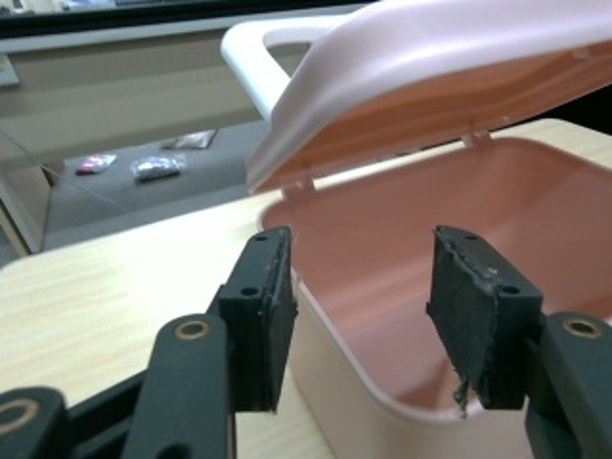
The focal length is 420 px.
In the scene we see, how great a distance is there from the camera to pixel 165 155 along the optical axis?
2.21 metres

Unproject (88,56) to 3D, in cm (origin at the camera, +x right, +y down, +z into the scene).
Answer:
(-66.8, -53.4, 131.4)

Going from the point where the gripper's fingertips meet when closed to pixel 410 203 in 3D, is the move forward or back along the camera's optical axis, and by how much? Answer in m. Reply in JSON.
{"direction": "forward", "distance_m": 0.182}

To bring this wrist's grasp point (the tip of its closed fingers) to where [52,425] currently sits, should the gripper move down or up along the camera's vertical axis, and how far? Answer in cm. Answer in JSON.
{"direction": "down", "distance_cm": 1.7}

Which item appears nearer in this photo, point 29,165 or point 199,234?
point 199,234

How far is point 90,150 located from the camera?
1471 mm

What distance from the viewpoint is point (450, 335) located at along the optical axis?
3.51 inches

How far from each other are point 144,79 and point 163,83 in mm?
60

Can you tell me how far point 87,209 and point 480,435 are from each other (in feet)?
6.39

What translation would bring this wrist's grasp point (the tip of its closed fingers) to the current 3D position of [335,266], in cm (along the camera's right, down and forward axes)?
(0.5, 1.9, 18.1)

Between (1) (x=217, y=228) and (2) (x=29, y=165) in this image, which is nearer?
(1) (x=217, y=228)

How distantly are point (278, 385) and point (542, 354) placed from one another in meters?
0.05

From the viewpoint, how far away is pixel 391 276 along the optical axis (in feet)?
1.06

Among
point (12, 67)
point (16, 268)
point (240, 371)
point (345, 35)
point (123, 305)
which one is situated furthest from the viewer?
point (12, 67)

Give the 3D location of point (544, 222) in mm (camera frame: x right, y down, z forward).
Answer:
(180, -5, 302)

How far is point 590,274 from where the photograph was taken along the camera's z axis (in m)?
0.28

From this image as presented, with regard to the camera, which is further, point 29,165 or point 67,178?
point 67,178

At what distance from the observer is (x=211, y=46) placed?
1.43 meters

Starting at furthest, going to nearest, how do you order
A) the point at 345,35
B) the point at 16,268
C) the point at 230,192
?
the point at 230,192 > the point at 16,268 > the point at 345,35

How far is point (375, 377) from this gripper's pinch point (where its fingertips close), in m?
0.20

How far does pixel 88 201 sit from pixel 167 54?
0.82 m

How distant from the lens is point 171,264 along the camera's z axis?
16.33 inches

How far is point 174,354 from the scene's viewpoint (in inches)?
2.49

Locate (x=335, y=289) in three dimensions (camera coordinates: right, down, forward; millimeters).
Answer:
(22, 44, 304)

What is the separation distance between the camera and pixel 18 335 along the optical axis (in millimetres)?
350

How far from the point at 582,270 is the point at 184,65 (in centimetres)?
142.5

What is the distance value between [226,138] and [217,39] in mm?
974
